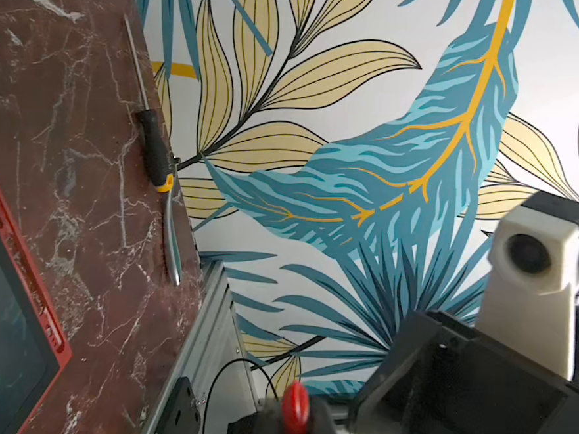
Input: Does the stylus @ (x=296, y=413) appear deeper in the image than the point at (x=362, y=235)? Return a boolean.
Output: False
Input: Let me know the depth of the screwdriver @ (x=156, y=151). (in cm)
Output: 48.7 cm.
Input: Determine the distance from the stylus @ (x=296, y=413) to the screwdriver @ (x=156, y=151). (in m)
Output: 0.438 m.
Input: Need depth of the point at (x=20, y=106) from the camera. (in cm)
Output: 31.3 cm.
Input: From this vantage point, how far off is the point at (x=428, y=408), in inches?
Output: 10.2 in.
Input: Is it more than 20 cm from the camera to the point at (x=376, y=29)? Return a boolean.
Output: True
